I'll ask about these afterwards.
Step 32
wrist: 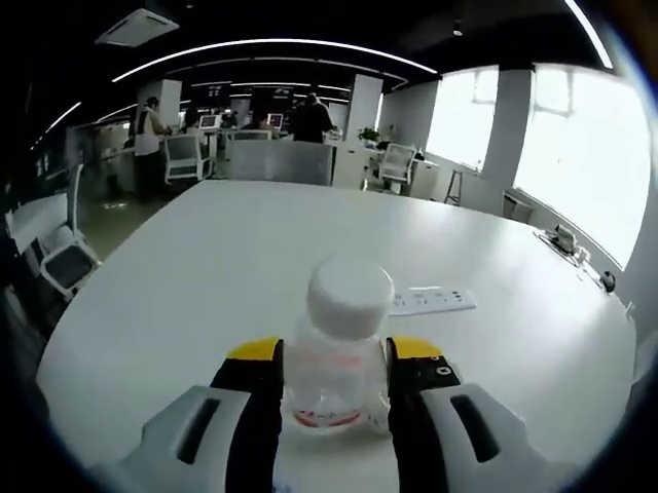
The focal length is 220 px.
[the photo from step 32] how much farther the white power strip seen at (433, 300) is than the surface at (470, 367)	0.114 m
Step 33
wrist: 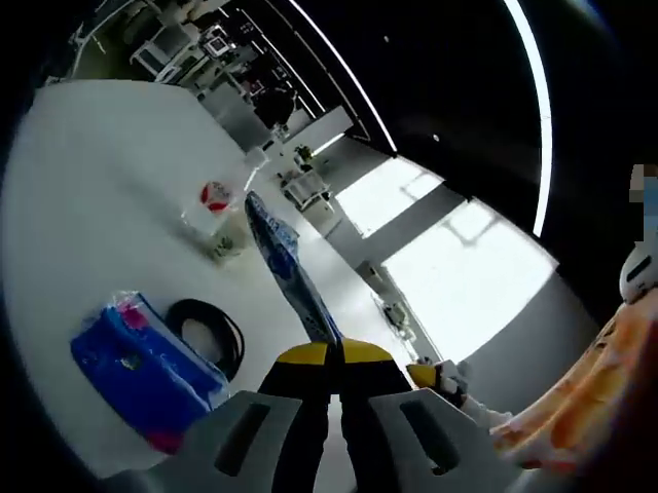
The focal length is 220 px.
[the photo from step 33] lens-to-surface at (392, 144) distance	4.367 m
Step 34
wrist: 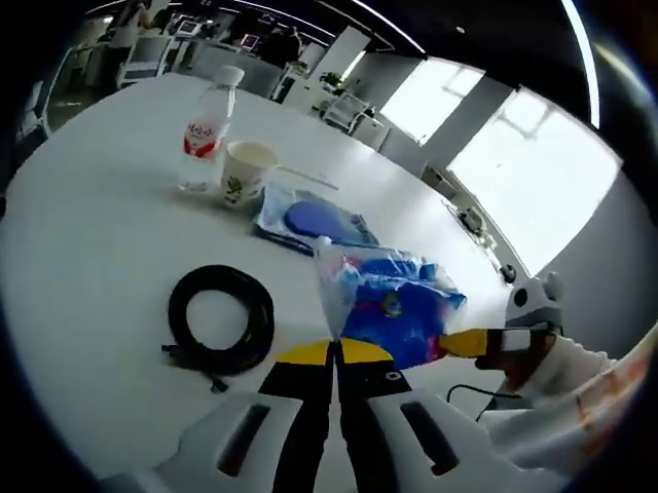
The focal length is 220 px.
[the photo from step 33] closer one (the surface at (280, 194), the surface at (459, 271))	The surface at (280, 194)
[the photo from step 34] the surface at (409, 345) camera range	0.155 m
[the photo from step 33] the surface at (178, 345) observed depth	0.140 m
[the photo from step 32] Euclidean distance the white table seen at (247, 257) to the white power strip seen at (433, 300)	0.329 m
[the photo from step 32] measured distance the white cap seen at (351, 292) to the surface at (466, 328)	0.310 m
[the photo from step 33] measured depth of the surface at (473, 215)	2.682 m
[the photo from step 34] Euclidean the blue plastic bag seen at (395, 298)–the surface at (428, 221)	0.687 m
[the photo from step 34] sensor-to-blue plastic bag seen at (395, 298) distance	0.148 m
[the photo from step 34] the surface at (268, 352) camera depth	0.187 m
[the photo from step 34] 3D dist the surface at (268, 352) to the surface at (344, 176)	0.501 m
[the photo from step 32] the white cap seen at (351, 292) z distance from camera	0.072 m
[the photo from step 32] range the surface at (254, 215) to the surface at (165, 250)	0.239 m
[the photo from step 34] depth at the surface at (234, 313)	0.192 m
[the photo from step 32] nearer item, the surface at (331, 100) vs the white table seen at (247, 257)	The white table seen at (247, 257)
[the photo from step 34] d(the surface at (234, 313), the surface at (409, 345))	0.164 m
